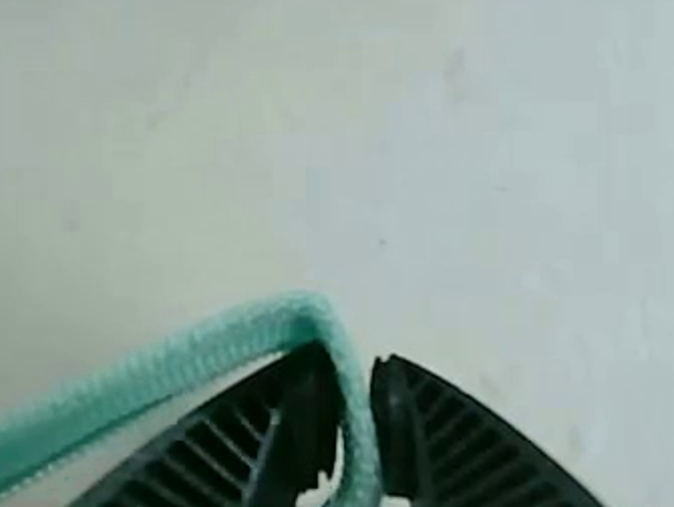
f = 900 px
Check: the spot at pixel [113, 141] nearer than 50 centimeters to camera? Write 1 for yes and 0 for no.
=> 1
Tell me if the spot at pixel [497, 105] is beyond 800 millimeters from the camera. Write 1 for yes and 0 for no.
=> 0
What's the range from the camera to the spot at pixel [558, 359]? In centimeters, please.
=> Somewhere near 30.3 centimeters.
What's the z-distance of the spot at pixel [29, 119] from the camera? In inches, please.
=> Its depth is about 13.7 inches.
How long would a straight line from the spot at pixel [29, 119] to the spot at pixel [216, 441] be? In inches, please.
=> approx 10.4 inches
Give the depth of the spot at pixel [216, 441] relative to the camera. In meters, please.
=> The spot at pixel [216, 441] sits about 0.115 meters away.
